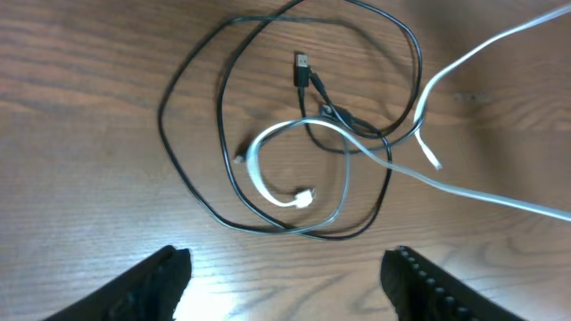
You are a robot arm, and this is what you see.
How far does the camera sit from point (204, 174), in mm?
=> It's about 277 millimetres away.
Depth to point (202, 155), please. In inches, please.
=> About 11 inches from the camera.
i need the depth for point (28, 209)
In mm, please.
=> The depth is 224 millimetres.
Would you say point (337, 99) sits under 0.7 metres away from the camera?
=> yes
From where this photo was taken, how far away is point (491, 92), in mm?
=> 447 millimetres or so.
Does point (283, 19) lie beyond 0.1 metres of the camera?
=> yes
